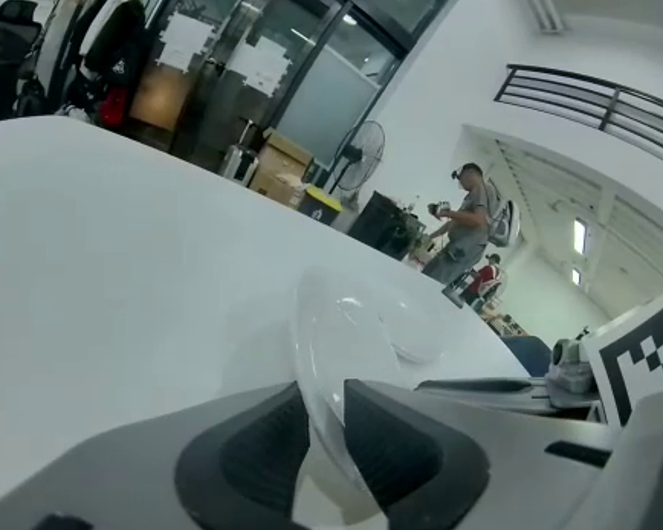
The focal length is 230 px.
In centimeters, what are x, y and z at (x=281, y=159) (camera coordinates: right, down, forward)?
(-48.9, -105.6, 215.9)

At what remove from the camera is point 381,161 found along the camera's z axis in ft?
8.691

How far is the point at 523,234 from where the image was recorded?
4541 millimetres

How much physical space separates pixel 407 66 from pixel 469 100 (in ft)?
3.423

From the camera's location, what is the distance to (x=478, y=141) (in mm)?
2896

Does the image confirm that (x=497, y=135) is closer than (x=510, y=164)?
Yes

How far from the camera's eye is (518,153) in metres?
2.680

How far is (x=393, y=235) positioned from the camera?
2.565m

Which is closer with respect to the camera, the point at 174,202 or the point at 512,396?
the point at 512,396

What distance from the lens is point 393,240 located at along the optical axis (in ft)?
8.559

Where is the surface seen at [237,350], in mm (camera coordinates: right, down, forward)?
(-63, 58, 144)

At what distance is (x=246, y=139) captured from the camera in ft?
7.521

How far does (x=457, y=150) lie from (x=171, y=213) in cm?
367.1

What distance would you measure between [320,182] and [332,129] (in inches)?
27.37

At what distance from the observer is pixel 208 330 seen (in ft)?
0.465

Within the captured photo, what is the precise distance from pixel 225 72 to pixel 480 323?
2.884 meters

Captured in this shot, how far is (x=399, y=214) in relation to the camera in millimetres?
2417

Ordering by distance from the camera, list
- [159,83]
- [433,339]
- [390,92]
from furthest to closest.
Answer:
[390,92] > [159,83] > [433,339]

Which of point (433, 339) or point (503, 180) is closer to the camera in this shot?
point (433, 339)

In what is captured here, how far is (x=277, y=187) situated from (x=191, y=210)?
184.5 centimetres

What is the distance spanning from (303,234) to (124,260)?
0.891 ft

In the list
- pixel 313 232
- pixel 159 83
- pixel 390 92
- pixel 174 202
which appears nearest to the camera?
pixel 174 202

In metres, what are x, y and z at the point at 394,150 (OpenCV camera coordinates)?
(0.781, -1.402, 2.622)
